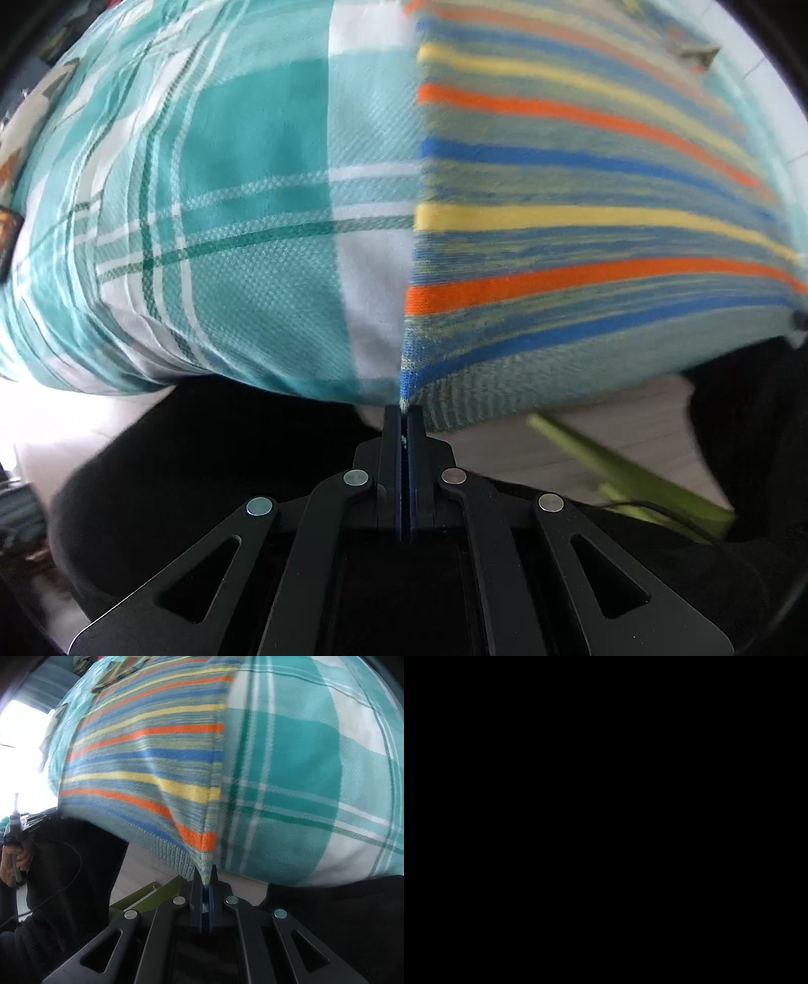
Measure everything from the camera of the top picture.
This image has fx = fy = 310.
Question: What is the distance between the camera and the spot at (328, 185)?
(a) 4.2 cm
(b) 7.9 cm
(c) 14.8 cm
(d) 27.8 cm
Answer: (b)

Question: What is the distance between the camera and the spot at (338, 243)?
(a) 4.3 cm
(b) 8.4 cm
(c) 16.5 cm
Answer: (b)

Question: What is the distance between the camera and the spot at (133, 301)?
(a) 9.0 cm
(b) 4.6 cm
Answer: (a)

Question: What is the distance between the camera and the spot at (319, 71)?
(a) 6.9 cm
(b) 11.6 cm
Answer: (a)

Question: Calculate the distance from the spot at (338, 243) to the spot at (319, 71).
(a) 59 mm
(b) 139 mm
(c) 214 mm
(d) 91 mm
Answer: (a)

